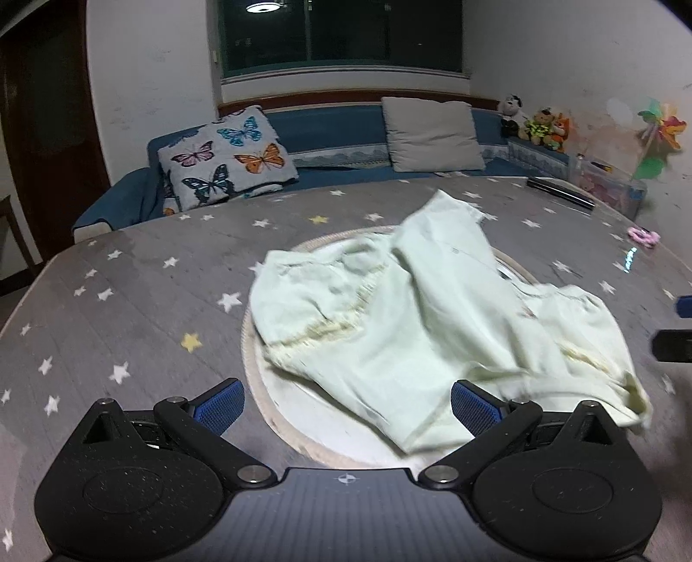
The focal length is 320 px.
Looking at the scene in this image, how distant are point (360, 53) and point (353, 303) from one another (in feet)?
8.77

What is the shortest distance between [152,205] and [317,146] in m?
0.97

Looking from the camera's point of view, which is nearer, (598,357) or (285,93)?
(598,357)

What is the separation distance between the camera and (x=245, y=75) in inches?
72.72

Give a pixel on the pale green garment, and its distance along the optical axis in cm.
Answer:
[415,329], 26.3 cm

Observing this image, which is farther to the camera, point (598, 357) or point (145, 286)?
point (145, 286)

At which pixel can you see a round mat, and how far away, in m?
[303, 428], 0.204 m

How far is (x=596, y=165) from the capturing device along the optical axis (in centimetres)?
123.2

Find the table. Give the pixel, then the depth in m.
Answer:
(130, 277), 0.354 m

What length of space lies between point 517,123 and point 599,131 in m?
0.64

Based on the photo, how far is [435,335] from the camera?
253mm

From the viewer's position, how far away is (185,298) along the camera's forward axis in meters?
0.32

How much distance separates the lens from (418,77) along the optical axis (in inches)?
83.54

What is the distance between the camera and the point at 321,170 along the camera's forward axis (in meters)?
1.71

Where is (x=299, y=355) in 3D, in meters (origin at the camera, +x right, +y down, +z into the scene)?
(-0.038, 0.037, 0.236)

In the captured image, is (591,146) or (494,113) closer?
(591,146)

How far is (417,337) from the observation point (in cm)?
26.1

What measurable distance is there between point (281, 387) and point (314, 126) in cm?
176.4

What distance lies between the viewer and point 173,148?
4.327ft

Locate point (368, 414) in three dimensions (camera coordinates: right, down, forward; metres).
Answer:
(0.011, 0.072, 0.204)
